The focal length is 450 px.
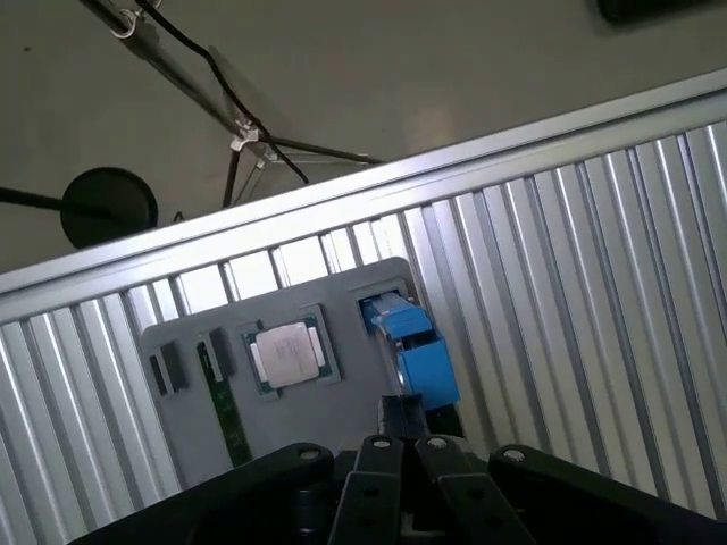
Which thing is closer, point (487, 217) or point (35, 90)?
point (487, 217)

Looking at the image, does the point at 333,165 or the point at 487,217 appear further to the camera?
the point at 333,165

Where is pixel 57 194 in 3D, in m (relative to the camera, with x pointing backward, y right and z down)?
(-1.168, -0.818, -0.213)

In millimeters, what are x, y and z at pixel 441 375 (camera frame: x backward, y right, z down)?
(-182, 31, 41)

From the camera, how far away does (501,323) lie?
1.113ft

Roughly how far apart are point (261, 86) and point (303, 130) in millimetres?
154

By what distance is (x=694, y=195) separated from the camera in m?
0.341

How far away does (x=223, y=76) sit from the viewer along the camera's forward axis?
3.724ft

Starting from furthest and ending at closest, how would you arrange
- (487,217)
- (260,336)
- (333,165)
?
(333,165)
(487,217)
(260,336)

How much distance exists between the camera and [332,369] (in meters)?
0.323

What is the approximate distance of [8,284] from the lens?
337mm

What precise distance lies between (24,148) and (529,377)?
1379mm

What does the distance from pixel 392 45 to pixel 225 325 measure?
1031mm

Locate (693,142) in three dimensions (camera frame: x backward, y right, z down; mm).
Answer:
(-335, 249, -101)

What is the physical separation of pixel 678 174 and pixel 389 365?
26.4 centimetres

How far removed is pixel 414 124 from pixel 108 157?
0.806m

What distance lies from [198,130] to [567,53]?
0.978 meters

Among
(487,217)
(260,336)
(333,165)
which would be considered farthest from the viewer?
(333,165)

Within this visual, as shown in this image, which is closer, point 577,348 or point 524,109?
point 577,348

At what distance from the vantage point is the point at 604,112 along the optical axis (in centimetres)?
33.3

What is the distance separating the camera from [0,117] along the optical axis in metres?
1.157

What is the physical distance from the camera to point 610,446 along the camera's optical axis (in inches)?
13.55

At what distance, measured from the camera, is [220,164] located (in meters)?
1.159
